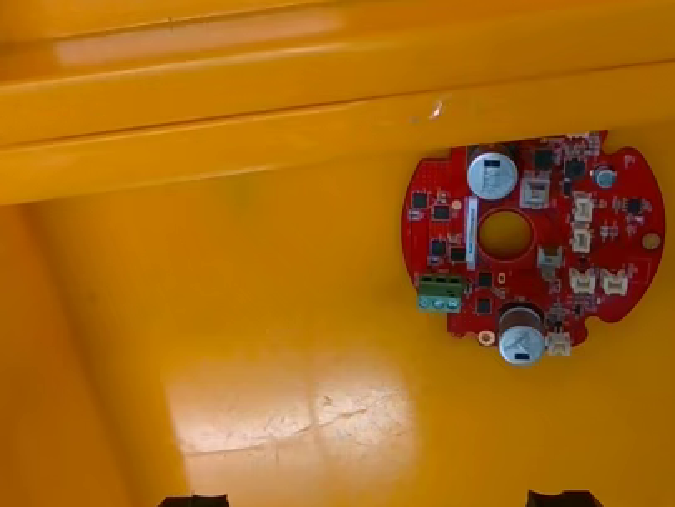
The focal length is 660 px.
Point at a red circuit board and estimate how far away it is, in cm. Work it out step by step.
Pixel: (627, 231)
Edge pixels: (406, 260), (663, 230)
Apparent size = √((663 - 406)² + (260 - 230)²) = 259 px
Real size ≈ 9.1 cm
Distance = focal length · real size / apparent size = 660 · 9.1 / 259 = 23.2 cm
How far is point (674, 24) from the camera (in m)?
0.152
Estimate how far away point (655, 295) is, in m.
0.251
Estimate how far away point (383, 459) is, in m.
0.279
